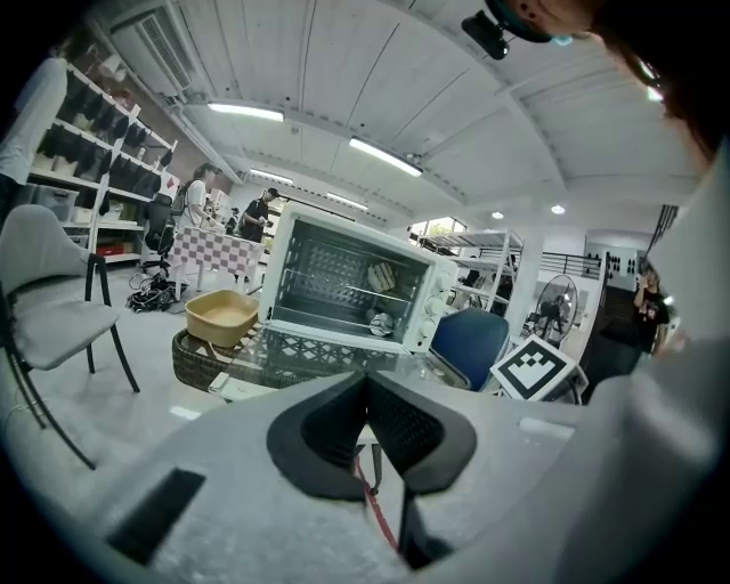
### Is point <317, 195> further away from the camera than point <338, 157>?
Yep.

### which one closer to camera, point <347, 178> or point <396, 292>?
I'd say point <396, 292>.

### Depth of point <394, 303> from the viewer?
Looks like 0.51 meters.

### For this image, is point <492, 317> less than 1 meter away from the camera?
Yep.

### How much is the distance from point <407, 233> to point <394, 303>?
Just about 5.02 meters.

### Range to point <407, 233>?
It's roughly 5.08 meters from the lens.

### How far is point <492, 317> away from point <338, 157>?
My estimate is 3.85 meters.

